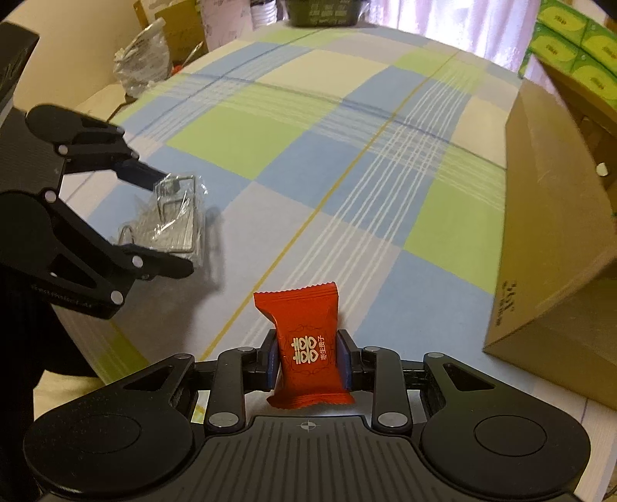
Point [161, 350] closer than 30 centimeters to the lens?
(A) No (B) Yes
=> B
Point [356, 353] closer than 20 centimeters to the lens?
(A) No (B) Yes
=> B
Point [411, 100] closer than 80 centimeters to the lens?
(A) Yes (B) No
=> A
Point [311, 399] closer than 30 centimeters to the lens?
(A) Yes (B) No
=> A
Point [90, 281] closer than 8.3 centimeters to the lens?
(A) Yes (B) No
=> B
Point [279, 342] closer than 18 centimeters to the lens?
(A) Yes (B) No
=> A
